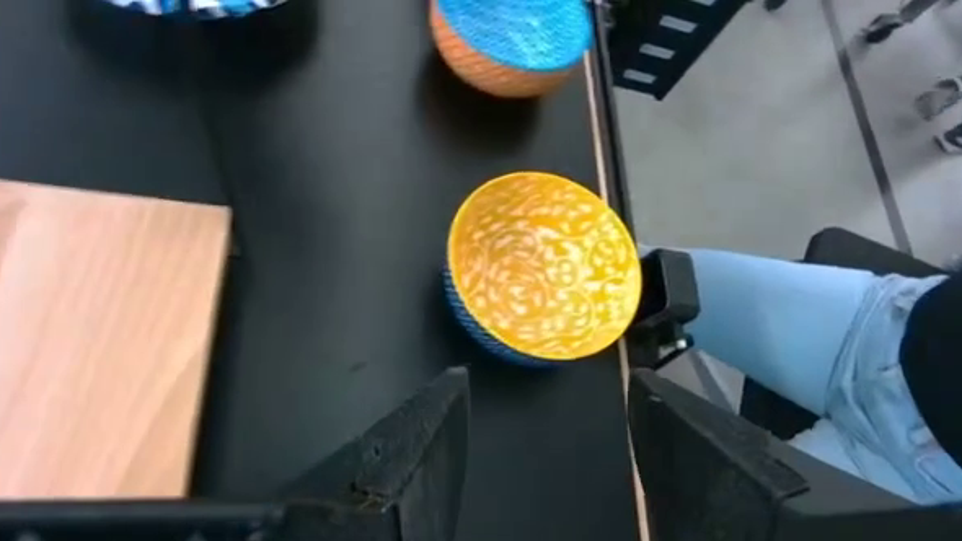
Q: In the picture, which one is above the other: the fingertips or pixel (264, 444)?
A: The fingertips
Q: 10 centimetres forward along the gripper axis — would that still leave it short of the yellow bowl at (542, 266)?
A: Yep
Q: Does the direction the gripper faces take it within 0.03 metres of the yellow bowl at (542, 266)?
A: Nope
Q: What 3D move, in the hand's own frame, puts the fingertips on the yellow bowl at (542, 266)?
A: Right: 1.6 centimetres; down: 4.7 centimetres; forward: 25.0 centimetres
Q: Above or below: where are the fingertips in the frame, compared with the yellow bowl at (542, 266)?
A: Below
